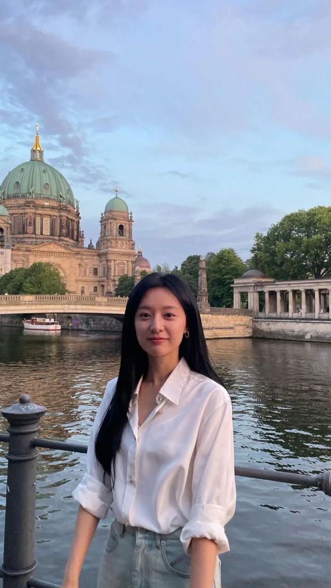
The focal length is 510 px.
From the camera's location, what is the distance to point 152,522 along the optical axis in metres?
2.00

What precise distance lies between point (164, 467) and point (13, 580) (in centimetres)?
154

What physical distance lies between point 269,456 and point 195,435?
30.7 ft

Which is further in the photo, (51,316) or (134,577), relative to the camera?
(51,316)

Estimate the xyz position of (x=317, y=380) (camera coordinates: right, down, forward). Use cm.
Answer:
(613, 350, 2063)

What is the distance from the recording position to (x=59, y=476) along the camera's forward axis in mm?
9080

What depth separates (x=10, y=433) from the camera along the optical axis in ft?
9.45

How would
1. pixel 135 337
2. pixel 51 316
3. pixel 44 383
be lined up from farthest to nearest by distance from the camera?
pixel 51 316 > pixel 44 383 > pixel 135 337

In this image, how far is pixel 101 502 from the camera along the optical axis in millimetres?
2218

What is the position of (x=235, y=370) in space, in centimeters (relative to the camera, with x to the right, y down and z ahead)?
(322, 356, 2374)

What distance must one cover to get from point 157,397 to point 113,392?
12.7 inches

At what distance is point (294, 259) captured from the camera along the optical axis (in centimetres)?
5292

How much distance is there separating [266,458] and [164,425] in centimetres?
917

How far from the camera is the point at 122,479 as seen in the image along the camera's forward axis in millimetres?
2133

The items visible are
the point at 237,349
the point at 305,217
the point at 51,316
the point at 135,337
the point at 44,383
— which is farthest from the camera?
the point at 51,316

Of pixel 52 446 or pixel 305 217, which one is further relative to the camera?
pixel 305 217

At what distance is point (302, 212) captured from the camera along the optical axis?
173 ft

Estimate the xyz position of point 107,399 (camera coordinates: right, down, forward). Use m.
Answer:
(-0.26, 0.48, 2.35)

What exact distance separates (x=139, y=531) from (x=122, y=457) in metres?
0.29

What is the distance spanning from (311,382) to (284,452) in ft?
31.8

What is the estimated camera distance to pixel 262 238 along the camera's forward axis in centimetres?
5737

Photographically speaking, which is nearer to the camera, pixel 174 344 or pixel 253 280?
pixel 174 344

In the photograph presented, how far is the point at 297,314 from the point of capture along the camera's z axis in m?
51.7
